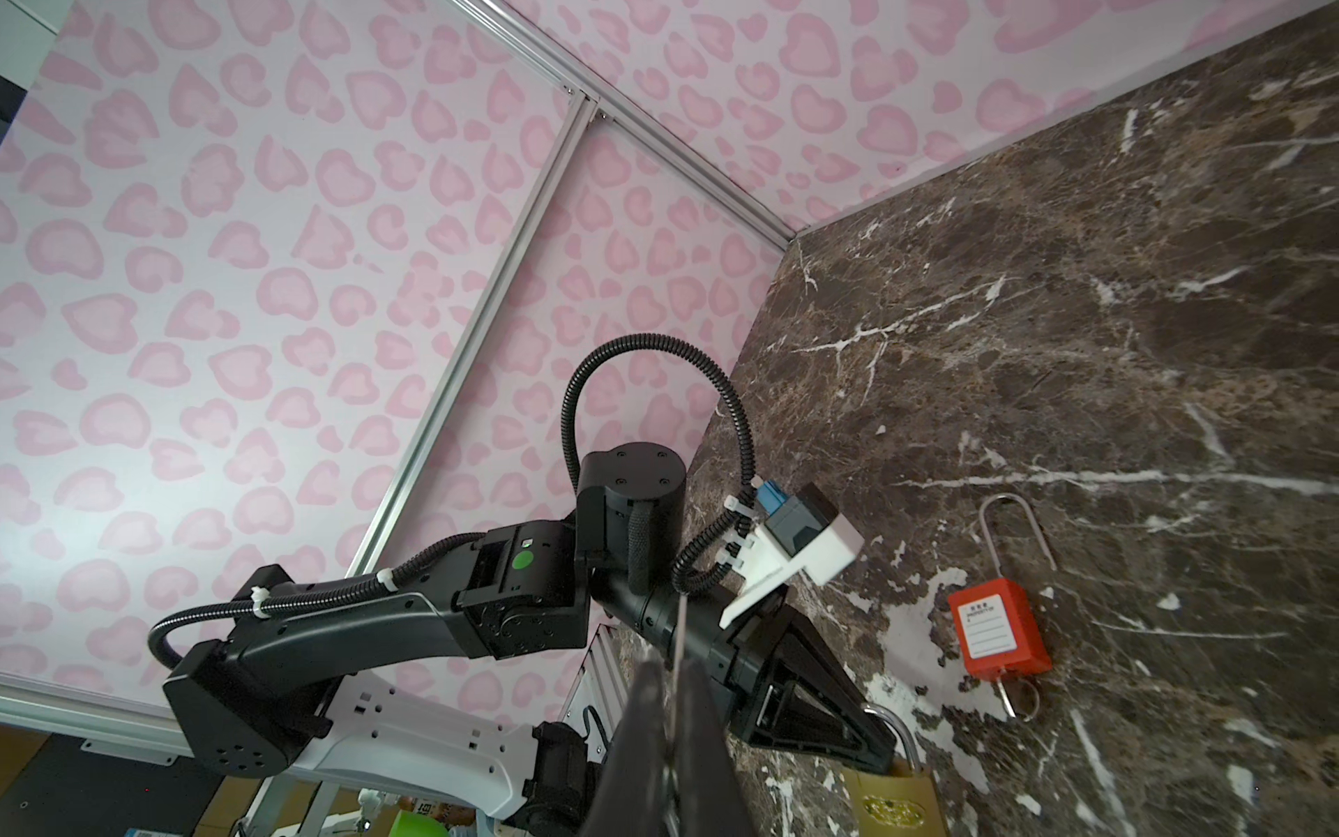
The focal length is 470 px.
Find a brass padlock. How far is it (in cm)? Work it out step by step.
Pixel: (895, 803)
Edge pixels: (846, 786), (922, 765)
Apparent size = sqrt((922 - 846)**2 + (786 - 765)**2) = 79 px
True size ~ 4.3 cm
Distance from the camera = focal length * true size / apparent size = 470 * 4.3 / 79 = 25.6 cm
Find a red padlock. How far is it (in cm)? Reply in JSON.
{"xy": [992, 612], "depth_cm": 28.1}
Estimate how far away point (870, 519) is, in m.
0.414
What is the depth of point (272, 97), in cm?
62.7
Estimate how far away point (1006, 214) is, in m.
0.422
